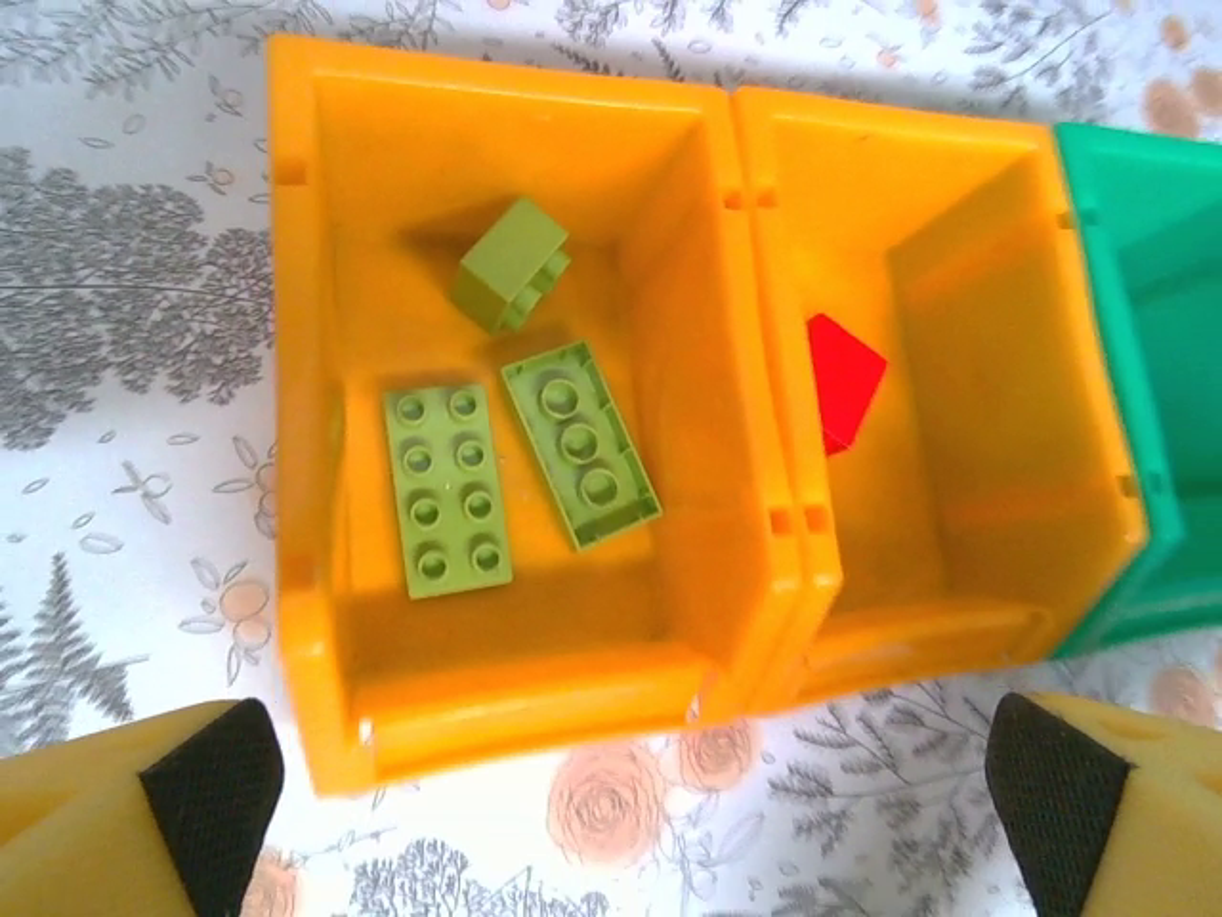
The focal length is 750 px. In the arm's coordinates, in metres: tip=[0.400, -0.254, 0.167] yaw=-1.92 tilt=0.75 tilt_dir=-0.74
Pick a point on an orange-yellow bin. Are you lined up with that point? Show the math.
Orange-yellow bin: pixel (986, 507)
Spot straight below the gripper: (494, 682)
Gap right in the image: about 0.182 m
Gap up in the image: about 0.055 m
Image right, in the arm's axes = (cos(yaw), sin(yaw)) = (cos(-1.92), sin(-1.92)) = (-0.342, -0.940)
Image up, in the arm's axes = (-sin(yaw), cos(yaw)) = (0.940, -0.342)
Move = gap right * image right + gap up * image up = 0.182 * (-0.342, -0.940) + 0.055 * (0.940, -0.342) = (-0.011, -0.190) m
New position = tip + move = (0.400, -0.254) + (-0.011, -0.190) = (0.389, -0.444) m
Length of the move = sqrt((-0.011)^2 + (-0.190)^2) = 0.190 m
Lined up (within 0.02 m)? 0.190 >= 0.02, so no
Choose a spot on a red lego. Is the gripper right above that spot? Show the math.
Red lego: pixel (850, 371)
Spot straight below the gripper: (494, 682)
Gap right in the image: about 0.123 m
Gap up in the image: about 0.099 m
Image right, in the arm's axes = (cos(yaw), sin(yaw)) = (cos(-1.92), sin(-1.92)) = (-0.342, -0.940)
Image up, in the arm's axes = (-sin(yaw), cos(yaw)) = (0.940, -0.342)
Move = gap right * image right + gap up * image up = 0.123 * (-0.342, -0.940) + 0.099 * (0.940, -0.342) = (0.051, -0.149) m
New position = tip + move = (0.400, -0.254) + (0.051, -0.149) = (0.451, -0.403) m
Length of the move = sqrt(0.051^2 + (-0.149)^2) = 0.157 m
Lined up (within 0.02 m)? 0.157 >= 0.02, so no
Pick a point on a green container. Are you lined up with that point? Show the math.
Green container: pixel (1148, 191)
Spot straight below the gripper: (494, 682)
Gap right in the image: about 0.249 m
Gap up in the image: about 0.177 m
Image right, in the arm's axes = (cos(yaw), sin(yaw)) = (cos(-1.92), sin(-1.92)) = (-0.342, -0.940)
Image up, in the arm's axes = (-sin(yaw), cos(yaw)) = (0.940, -0.342)
Move = gap right * image right + gap up * image up = 0.249 * (-0.342, -0.940) + 0.177 * (0.940, -0.342) = (0.081, -0.295) m
New position = tip + move = (0.400, -0.254) + (0.081, -0.295) = (0.481, -0.549) m
Length of the move = sqrt(0.081^2 + (-0.295)^2) = 0.306 m
Lined up (within 0.02 m)? 0.306 >= 0.02, so no
